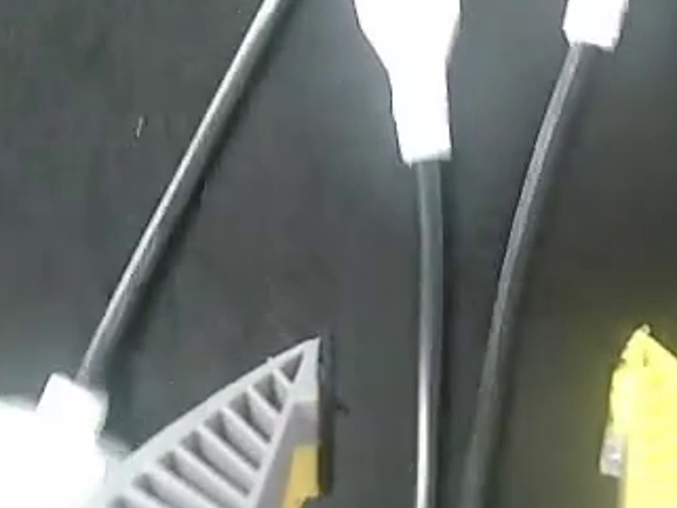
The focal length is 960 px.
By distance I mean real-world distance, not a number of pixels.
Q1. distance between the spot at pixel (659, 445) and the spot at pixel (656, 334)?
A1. 6.5 centimetres.

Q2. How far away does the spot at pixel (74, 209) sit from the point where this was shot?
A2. 19.2 centimetres.

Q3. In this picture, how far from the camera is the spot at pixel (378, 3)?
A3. 18.4 centimetres.

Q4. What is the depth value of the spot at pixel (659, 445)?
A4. 10.8 centimetres.

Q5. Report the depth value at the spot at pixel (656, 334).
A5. 16.9 centimetres.

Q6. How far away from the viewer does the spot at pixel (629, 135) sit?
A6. 17.4 centimetres.

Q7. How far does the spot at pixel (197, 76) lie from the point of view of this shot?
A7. 19.1 centimetres.

